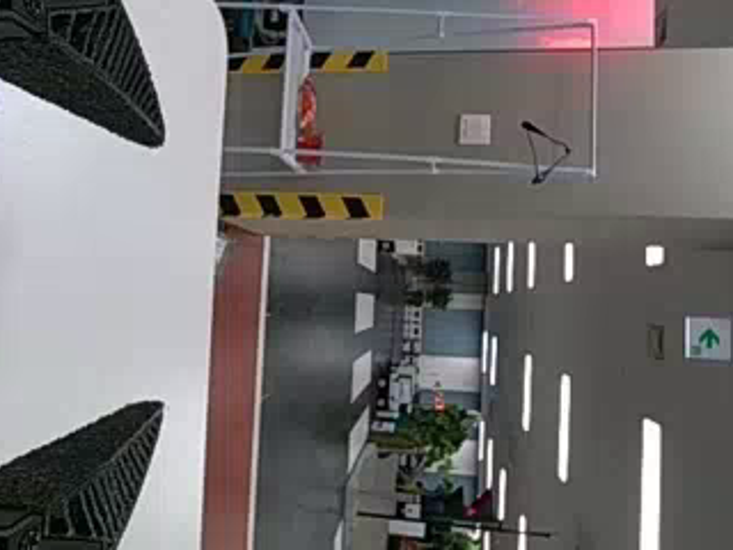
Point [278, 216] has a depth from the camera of 213 cm.
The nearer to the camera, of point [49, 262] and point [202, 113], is point [49, 262].
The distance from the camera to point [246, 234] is 271 cm.
